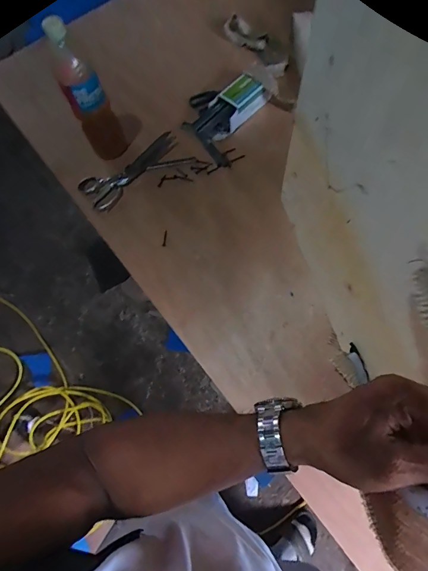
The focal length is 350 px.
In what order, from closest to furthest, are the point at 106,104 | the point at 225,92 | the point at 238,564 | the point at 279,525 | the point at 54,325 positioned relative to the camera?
the point at 238,564 < the point at 106,104 < the point at 225,92 < the point at 279,525 < the point at 54,325

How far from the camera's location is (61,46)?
1.752 feet

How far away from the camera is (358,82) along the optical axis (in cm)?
34.8

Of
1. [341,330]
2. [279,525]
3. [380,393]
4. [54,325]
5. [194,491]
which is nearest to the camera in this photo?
[380,393]

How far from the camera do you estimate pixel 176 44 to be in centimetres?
79.1

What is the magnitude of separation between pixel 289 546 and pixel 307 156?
1.078 meters

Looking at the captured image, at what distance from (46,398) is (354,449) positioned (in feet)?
4.123

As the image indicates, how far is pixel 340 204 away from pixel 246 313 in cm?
27.4

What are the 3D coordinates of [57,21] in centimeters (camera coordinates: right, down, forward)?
(-23.7, -40.1, 52.4)

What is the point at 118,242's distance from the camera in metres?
0.693

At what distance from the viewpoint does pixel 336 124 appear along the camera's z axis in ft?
1.350

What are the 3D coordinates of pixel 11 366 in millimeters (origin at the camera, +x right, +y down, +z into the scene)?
(-754, 302, 1289)

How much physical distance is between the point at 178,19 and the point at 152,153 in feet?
1.207

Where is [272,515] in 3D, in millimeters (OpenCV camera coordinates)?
(187, 737, 1106)

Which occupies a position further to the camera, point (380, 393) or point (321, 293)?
point (321, 293)

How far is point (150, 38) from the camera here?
0.740 m

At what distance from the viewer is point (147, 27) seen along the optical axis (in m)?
0.750

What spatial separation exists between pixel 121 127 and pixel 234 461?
0.678 meters

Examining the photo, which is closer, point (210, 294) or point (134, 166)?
point (210, 294)

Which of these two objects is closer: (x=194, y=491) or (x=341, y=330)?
(x=194, y=491)

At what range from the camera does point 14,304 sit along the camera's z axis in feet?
4.780

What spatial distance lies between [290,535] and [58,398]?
2.926 feet

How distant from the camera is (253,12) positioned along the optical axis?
0.892 m
